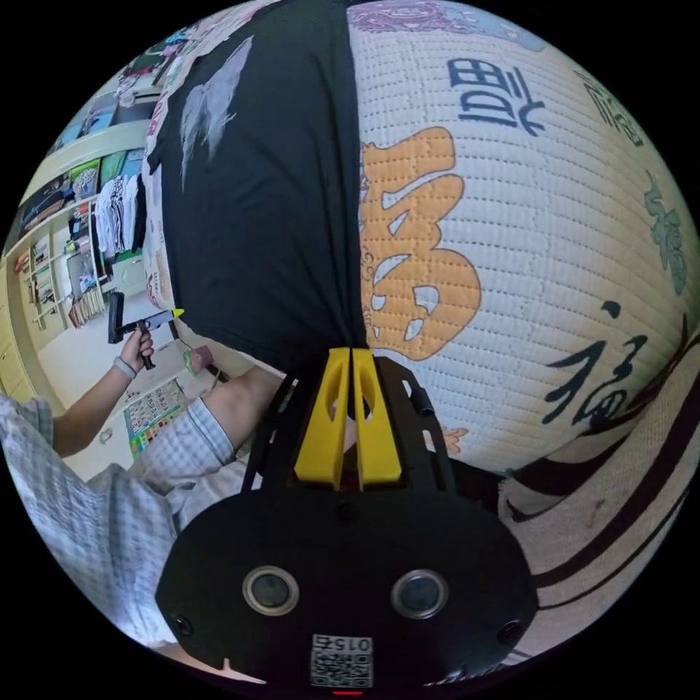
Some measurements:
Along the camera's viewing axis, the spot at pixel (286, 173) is 11.6 centimetres out.
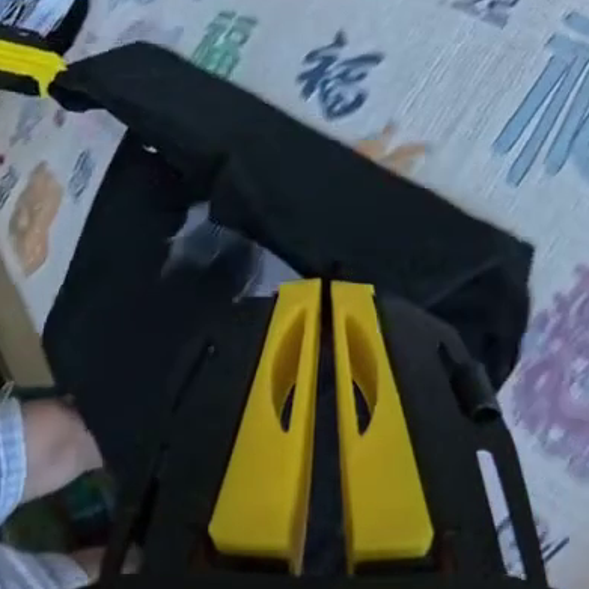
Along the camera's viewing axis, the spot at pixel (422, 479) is 6.6 centimetres out.
